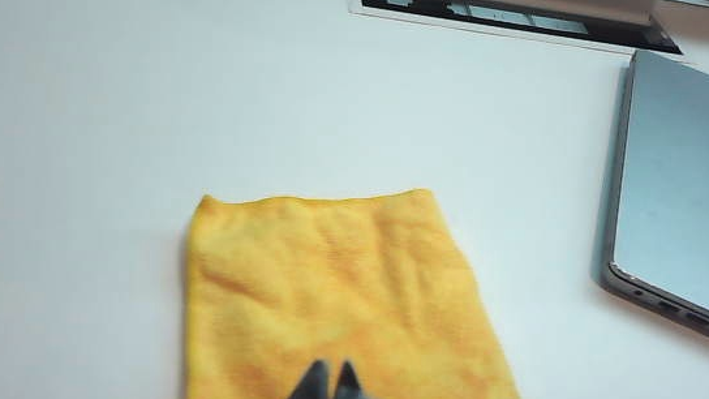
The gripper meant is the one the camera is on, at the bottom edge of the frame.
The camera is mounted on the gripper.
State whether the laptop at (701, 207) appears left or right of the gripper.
Right, judging by the image.
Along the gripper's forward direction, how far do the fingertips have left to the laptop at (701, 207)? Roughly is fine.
Roughly 31 centimetres.
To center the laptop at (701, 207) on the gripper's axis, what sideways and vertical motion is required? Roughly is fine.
It's 24 centimetres right and 18 centimetres down.
